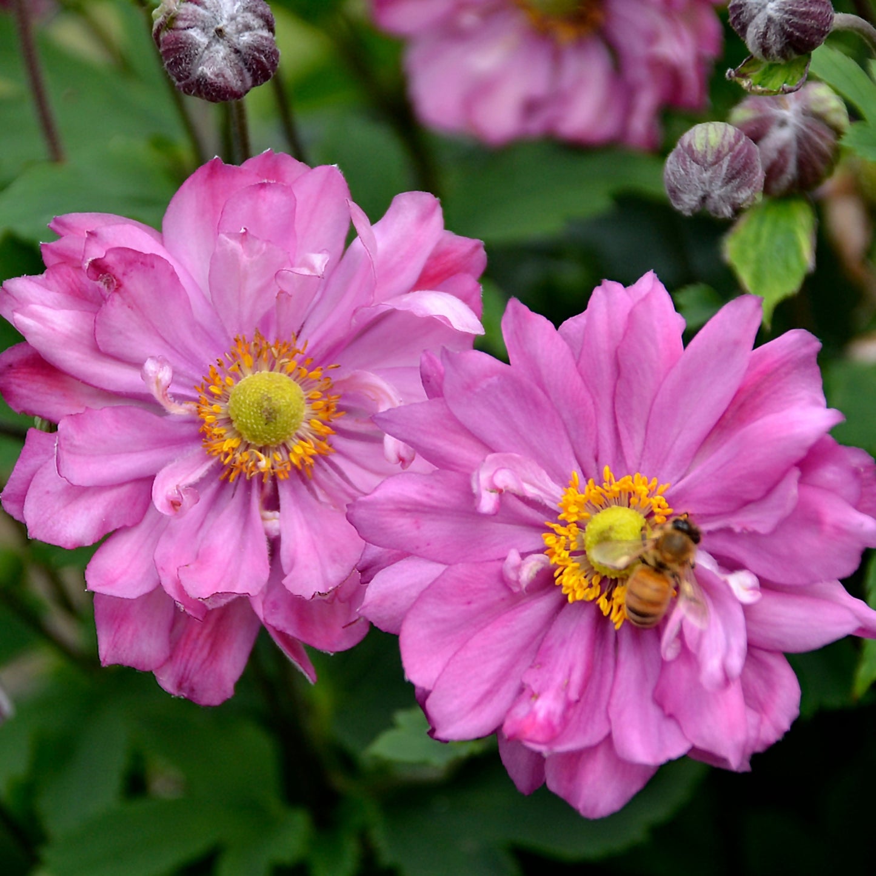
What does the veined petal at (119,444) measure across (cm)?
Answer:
0.9 cm
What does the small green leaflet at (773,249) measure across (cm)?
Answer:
1.1 cm
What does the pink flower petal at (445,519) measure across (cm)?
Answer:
1.0 cm
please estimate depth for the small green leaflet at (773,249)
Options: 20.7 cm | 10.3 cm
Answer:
20.7 cm
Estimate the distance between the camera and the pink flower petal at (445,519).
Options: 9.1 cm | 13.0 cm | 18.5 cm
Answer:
18.5 cm
